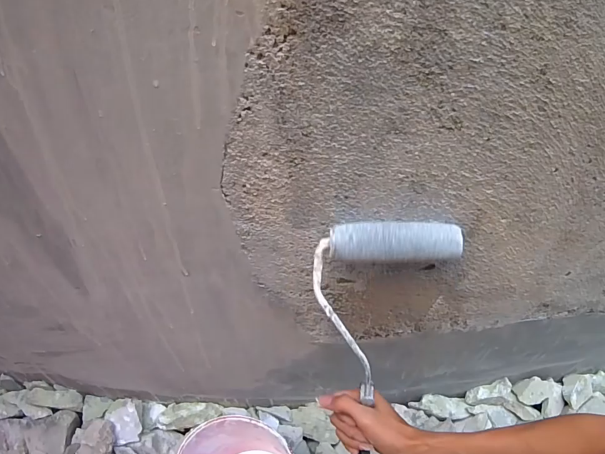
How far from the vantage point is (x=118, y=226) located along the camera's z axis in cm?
32.6

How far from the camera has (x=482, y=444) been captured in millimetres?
317

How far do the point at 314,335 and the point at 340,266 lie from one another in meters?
0.137

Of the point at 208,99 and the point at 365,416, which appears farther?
the point at 365,416

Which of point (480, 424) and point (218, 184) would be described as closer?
point (218, 184)

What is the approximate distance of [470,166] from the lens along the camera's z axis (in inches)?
11.35

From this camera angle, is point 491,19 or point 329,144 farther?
point 329,144

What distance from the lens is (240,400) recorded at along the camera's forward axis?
2.094ft

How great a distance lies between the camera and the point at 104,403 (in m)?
0.629

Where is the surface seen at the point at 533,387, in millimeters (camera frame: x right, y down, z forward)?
(454, 308, 614)

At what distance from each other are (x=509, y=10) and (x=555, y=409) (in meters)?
0.785

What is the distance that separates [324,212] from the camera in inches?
12.76

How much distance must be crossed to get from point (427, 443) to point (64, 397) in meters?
0.653

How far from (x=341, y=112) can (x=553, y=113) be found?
16.6 cm

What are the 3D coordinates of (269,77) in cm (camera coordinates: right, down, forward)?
(-2.3, -9.7, 23.7)

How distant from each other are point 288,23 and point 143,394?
66.0 cm

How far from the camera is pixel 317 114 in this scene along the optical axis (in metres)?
0.258

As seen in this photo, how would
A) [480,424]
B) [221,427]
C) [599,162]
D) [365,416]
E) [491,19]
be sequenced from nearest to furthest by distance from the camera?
[491,19] → [599,162] → [365,416] → [221,427] → [480,424]

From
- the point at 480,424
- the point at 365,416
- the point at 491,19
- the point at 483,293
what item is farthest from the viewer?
the point at 480,424

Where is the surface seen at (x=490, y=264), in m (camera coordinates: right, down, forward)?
(0.201, 0.037, 0.378)

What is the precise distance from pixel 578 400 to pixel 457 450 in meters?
0.530

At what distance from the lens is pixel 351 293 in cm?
40.8

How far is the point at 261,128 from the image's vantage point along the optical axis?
26.5cm
